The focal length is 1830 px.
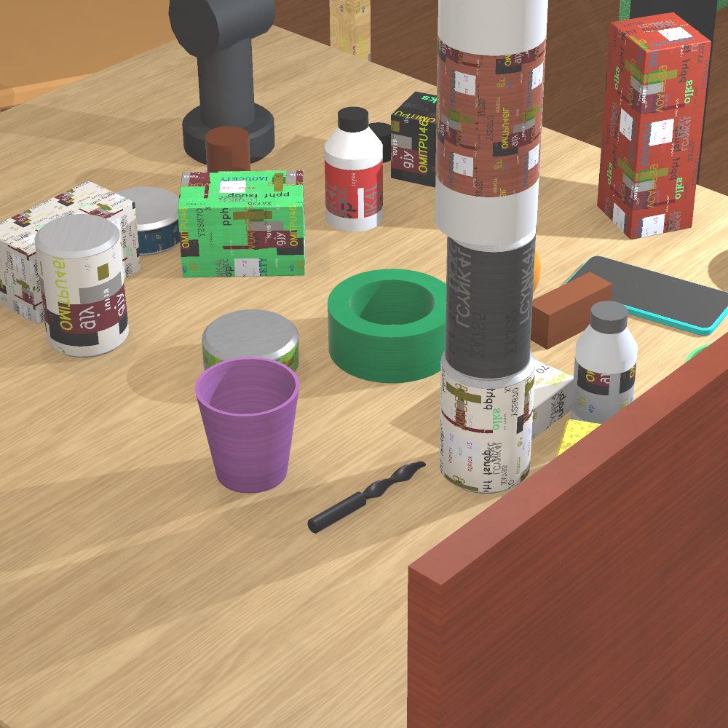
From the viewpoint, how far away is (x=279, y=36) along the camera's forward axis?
87.26 inches

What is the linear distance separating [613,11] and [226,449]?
9.013 feet

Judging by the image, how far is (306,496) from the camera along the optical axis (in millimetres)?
1467

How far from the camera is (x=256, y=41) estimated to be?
2.20 metres

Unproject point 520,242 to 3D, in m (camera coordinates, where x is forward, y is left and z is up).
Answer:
(1.343, -0.115, 0.089)

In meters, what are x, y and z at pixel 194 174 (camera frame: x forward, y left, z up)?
(1.761, 0.164, 0.183)

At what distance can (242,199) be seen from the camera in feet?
5.64

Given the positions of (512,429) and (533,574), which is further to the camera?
(512,429)

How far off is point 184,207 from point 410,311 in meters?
0.23

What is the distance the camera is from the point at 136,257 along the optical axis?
5.740ft

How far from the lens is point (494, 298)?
1.36m

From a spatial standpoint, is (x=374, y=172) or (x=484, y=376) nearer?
(x=484, y=376)

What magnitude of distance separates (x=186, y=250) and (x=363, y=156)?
198 millimetres

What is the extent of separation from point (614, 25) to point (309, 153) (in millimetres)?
382

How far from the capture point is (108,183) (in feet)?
6.26

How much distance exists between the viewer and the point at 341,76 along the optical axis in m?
2.12

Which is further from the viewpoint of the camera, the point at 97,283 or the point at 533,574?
the point at 97,283

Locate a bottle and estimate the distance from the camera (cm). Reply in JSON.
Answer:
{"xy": [603, 365], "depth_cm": 148.6}
